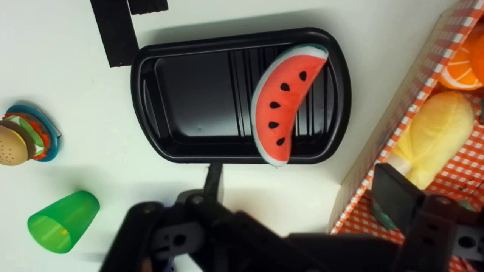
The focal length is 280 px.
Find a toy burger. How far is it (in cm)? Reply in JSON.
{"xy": [29, 135], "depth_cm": 41.1}
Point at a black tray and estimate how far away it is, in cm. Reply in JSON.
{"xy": [195, 76], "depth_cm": 34.4}
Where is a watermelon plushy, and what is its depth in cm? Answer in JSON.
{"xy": [291, 73], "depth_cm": 27.4}
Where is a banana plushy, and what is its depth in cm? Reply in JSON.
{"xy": [434, 137], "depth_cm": 25.5}
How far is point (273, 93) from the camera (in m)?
0.283
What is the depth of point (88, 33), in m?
0.353
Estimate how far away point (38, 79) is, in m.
0.403
